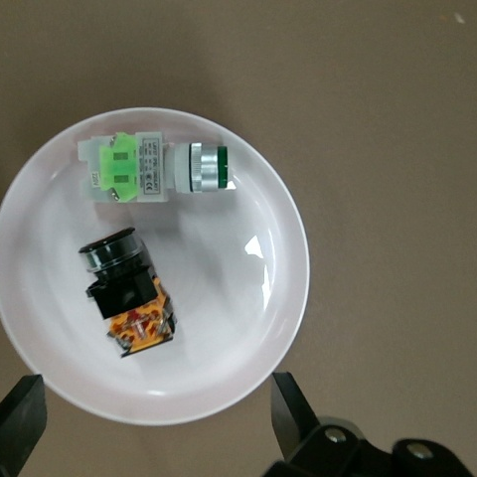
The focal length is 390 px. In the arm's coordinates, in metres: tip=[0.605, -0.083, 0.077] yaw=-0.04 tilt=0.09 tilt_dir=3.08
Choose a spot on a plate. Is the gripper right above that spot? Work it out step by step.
Plate: at (228, 248)
Going straight down, the gripper lands at: (172, 334)
Error right in the image ~ 0.032 m
Error up in the image ~ 0.045 m
Image right, in the arm's axes = (cos(yaw), sin(yaw)) = (cos(-0.04), sin(-0.04)) = (0.999, -0.040)
Image up, in the arm's axes = (-sin(yaw), cos(yaw)) = (0.040, 0.999)
Move = error right * image right + error up * image up = 0.032 * (0.999, -0.040) + 0.045 * (0.040, 0.999) = (0.034, 0.044) m
New position = tip + move = (0.605, -0.083) + (0.034, 0.044) = (0.639, -0.039) m
Distance to move = sqrt(0.034**2 + 0.044**2) = 0.056 m
Lined up (within 0.02 m)? 0.056 >= 0.02, so no
